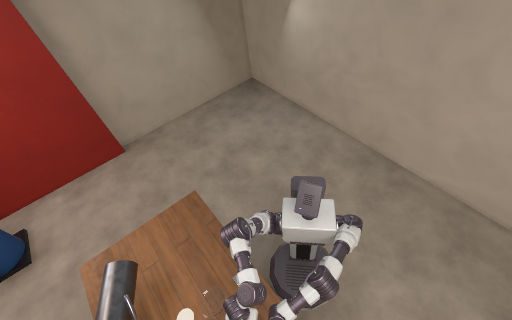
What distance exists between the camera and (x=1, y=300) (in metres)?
2.365

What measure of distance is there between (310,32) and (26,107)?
10.246 feet

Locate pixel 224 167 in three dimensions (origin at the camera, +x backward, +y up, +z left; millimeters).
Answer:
(-3118, -94, 396)

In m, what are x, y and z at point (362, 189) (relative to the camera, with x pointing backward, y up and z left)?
(-2.693, -0.320, -1.156)

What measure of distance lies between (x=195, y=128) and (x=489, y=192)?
339.9cm

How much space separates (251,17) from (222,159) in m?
2.071

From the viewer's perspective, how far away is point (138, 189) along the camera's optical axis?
3047 mm

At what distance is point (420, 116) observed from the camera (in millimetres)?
2336

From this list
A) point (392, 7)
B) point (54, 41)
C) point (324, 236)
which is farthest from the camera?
point (54, 41)

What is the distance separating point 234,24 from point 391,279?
366.1cm

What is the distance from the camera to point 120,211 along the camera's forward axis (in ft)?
9.408

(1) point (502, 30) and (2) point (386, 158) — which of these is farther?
(2) point (386, 158)

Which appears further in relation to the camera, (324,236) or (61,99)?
(61,99)

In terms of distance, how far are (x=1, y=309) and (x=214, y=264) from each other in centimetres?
235.6

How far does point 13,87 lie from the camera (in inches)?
94.20

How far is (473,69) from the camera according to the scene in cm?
182.1

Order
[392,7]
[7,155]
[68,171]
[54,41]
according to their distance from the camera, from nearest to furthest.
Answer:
[392,7]
[54,41]
[7,155]
[68,171]

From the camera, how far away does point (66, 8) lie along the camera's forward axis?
2420 mm

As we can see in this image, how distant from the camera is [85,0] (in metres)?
2.473

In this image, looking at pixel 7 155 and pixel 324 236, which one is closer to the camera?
pixel 324 236

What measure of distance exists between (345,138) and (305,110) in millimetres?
765

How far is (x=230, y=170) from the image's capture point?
3.075m

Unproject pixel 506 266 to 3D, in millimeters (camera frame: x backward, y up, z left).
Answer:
(-2070, -889, -2091)
